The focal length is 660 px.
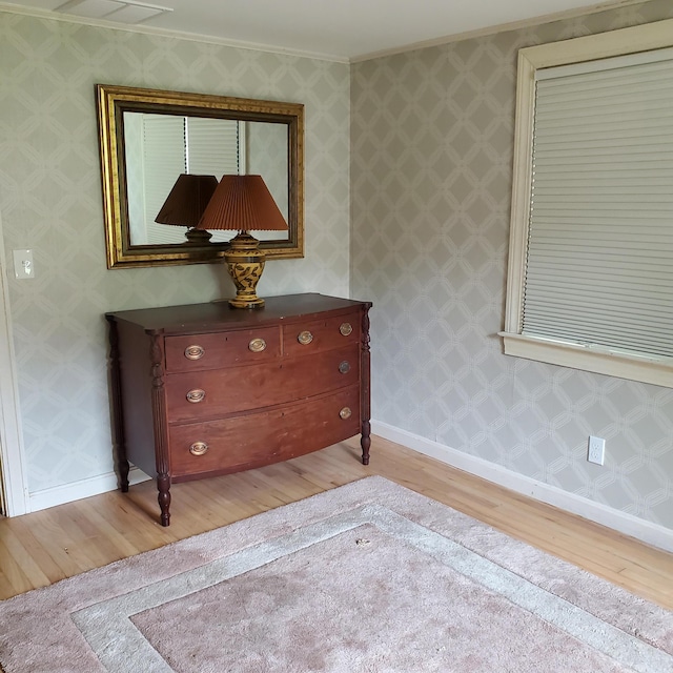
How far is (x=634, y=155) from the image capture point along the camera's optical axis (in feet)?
8.84

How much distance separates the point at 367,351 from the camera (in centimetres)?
360

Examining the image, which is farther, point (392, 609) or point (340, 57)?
point (340, 57)

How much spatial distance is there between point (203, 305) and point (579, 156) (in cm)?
195

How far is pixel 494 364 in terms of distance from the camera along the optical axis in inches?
133

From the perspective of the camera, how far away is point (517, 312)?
324 cm

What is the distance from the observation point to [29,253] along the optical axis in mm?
2955

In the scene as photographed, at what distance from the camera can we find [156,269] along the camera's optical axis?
11.0ft

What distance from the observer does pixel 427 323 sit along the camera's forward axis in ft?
12.1

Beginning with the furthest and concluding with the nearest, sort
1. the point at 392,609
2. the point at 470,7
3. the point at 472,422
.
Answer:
the point at 472,422 → the point at 470,7 → the point at 392,609

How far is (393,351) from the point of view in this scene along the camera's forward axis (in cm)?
395

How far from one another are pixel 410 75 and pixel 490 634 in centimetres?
278

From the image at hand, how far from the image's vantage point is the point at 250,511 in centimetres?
312

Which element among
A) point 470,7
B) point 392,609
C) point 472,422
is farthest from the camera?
point 472,422

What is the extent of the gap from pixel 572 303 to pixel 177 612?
2.09 meters

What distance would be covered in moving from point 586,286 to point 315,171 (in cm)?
173

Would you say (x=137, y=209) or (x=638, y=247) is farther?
(x=137, y=209)

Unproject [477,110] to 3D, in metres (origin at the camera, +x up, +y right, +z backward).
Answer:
(1.12, 0.70, -3.28)

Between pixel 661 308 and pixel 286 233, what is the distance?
2018 millimetres

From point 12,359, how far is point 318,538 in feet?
5.18

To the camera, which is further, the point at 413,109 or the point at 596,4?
the point at 413,109

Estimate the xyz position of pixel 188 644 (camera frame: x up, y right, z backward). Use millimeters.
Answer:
(-1004, -482, -2158)

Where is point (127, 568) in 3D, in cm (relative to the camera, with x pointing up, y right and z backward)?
(-92, -82, -261)
